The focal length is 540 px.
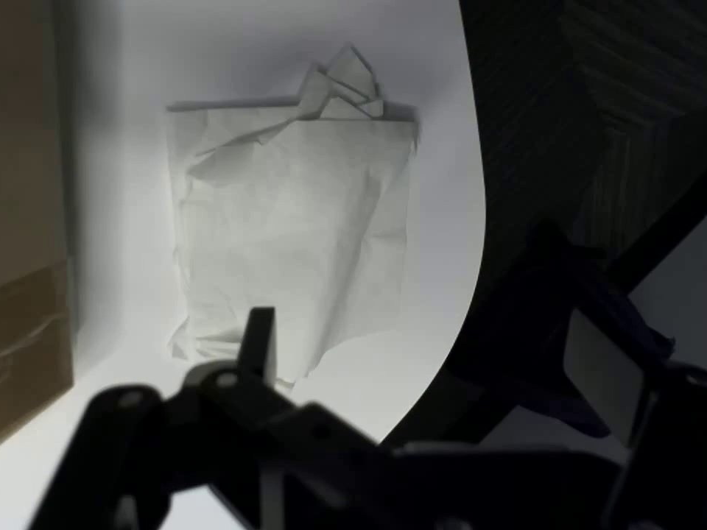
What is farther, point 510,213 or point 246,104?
point 510,213

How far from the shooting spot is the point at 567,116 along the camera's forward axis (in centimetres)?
120.8

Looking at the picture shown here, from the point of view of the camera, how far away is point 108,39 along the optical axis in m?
0.20

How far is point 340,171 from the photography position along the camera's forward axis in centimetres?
25.8

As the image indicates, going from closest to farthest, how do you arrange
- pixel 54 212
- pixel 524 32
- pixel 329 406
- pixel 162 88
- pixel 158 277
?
pixel 54 212, pixel 162 88, pixel 158 277, pixel 329 406, pixel 524 32

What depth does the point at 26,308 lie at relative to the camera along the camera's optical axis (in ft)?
0.59

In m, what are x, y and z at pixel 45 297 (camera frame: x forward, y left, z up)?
(0.191, 0.113, -0.012)

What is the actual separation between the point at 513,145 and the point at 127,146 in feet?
3.53

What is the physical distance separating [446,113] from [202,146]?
12.5 cm

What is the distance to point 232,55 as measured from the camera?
0.22 m

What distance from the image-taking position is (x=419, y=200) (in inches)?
11.46

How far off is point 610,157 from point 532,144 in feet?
0.77

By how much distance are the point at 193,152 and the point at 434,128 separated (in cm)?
12.2

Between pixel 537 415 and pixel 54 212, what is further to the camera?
pixel 537 415

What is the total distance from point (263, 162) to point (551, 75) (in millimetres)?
1072

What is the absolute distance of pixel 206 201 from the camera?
23.9cm

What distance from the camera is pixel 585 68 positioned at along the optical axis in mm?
1178

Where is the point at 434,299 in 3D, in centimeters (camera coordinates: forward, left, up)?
(32.3, -4.8, -2.0)

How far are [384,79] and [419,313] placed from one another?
135mm

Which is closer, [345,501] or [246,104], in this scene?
[345,501]

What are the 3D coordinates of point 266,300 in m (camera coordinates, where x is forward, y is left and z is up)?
(0.267, 0.044, -0.018)

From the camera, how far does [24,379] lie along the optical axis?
18.5cm

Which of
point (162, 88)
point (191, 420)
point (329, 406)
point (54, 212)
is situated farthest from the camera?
point (329, 406)
